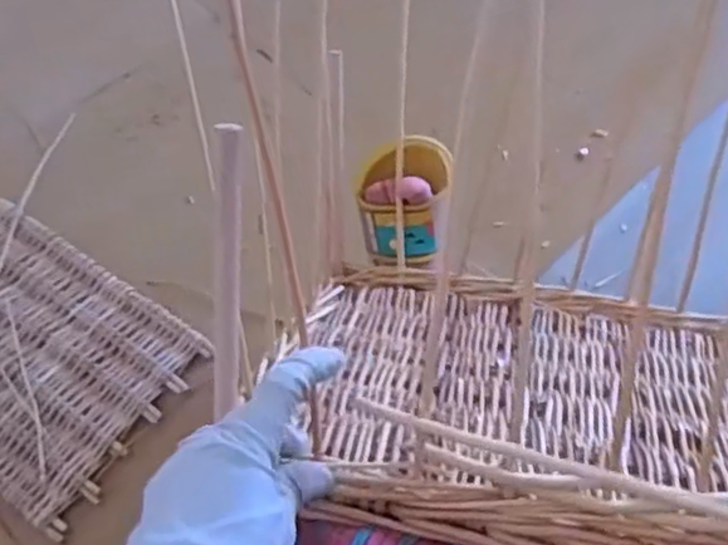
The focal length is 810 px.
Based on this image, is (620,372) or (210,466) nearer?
(210,466)

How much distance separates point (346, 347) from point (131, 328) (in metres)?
0.32

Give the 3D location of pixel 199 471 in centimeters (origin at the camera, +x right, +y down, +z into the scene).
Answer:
(-8.5, 10.4, 42.6)

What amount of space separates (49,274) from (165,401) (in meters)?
0.21

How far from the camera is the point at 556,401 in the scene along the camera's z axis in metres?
0.65

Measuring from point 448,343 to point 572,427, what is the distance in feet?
0.49

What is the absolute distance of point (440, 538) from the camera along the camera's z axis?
508 millimetres

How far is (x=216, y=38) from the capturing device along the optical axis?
1.21 meters

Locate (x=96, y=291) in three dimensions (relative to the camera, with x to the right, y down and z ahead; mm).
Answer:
(-305, 22, 933)

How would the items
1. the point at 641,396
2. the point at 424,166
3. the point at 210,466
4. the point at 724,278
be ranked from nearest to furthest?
the point at 210,466
the point at 641,396
the point at 424,166
the point at 724,278

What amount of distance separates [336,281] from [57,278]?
355mm

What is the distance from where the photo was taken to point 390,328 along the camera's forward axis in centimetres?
74.5

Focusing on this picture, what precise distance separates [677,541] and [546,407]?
7.00 inches

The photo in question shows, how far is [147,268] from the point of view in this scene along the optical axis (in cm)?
95.7

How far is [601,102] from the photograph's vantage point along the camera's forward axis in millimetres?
1077

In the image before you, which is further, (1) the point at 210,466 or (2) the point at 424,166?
(2) the point at 424,166

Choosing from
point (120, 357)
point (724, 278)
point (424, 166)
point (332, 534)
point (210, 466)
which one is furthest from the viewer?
point (724, 278)

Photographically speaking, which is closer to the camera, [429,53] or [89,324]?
[89,324]

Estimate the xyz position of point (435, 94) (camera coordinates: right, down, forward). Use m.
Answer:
(0.096, -0.236, 1.061)

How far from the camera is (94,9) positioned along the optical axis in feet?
3.76

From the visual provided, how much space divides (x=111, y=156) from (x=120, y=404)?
1.065ft

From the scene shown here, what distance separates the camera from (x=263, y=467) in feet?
1.41

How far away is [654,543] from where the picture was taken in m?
0.47
